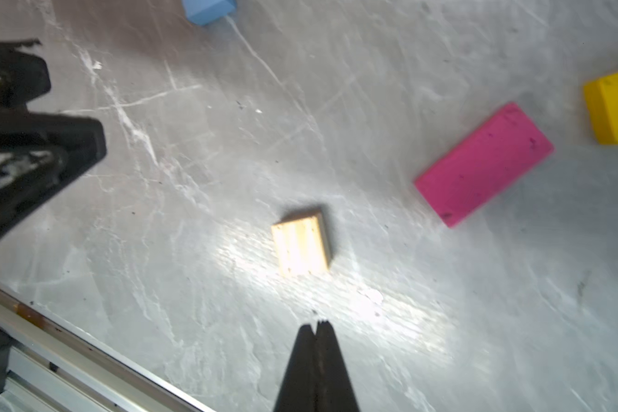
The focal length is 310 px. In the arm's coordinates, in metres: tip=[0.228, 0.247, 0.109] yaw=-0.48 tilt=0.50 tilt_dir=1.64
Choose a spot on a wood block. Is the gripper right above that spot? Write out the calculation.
Wood block: at (301, 246)
Going straight down, the gripper lands at: (363, 247)
Gap right in the image ≈ -0.034 m
Gap up in the image ≈ 0.003 m
Image right, in the arm's axes = (cos(yaw), sin(yaw)) = (cos(-0.48), sin(-0.48)) = (0.887, -0.462)
Image up, in the arm's axes = (-sin(yaw), cos(yaw)) = (0.462, 0.887)
Move = gap right · image right + gap up · image up = -0.034 · (0.887, -0.462) + 0.003 · (0.462, 0.887) = (-0.029, 0.018) m
Goal = tip + move = (0.228, 0.247) + (-0.029, 0.018) = (0.199, 0.265) m
Distance to move = √((-0.029)² + 0.018²) = 0.034 m
Lined up (within 0.02 m)? 0.034 ≥ 0.02, so no
